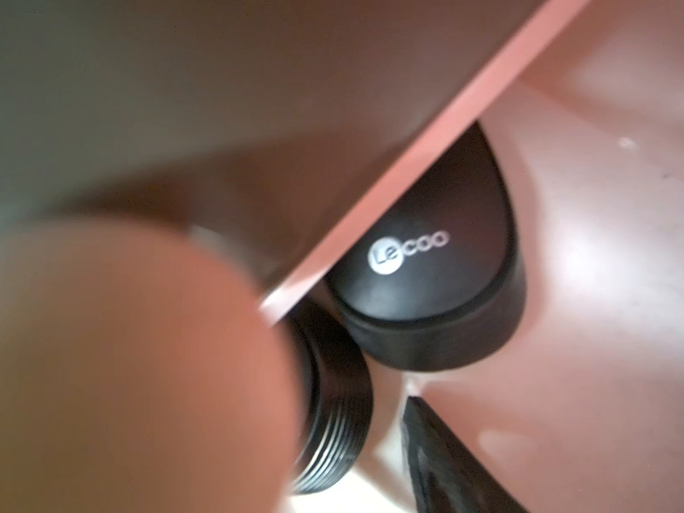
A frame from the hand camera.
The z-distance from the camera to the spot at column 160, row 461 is 65 mm.
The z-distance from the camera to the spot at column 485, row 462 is 157 mm.
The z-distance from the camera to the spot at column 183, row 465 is 73 mm.
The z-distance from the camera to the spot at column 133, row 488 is 60 mm.
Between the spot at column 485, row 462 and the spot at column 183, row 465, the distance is 149 mm.
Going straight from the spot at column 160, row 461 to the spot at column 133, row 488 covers 7 mm.
